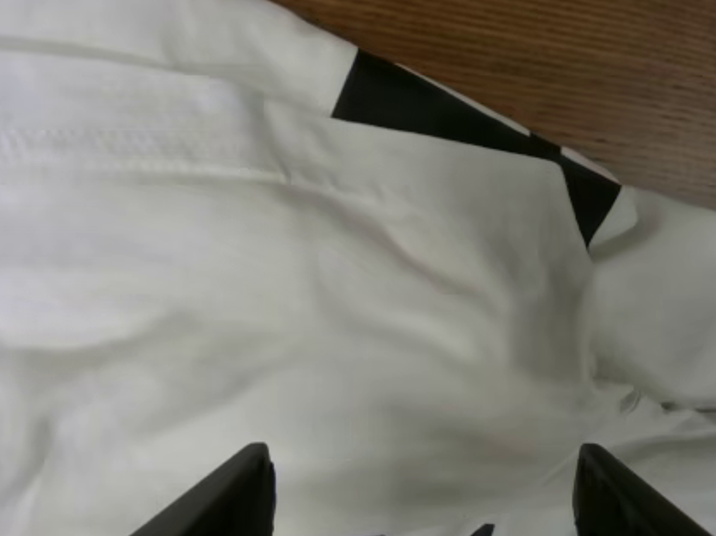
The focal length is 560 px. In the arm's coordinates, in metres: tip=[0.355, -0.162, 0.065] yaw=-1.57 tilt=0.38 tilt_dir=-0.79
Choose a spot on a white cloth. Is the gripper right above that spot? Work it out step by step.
White cloth: pixel (206, 271)
Where the gripper would land: (364, 356)
Offset right in the image ≈ -0.040 m
Offset up in the image ≈ 0.025 m
Image right, in the arm's axes = (cos(yaw), sin(yaw)) = (cos(-1.57), sin(-1.57)) = (0.001, -1.000)
Image up, in the arm's axes = (-sin(yaw), cos(yaw)) = (1.000, 0.001)
Move = offset right · image right + offset up · image up = -0.040 · (0.001, -1.000) + 0.025 · (1.000, 0.001) = (0.025, 0.040) m
Goal = tip + move = (0.355, -0.162) + (0.025, 0.040) = (0.380, -0.122) m
Length of the move = √(0.025² + 0.040²) = 0.047 m
Lined up (within 0.02 m)? 0.047 ≥ 0.02, so no
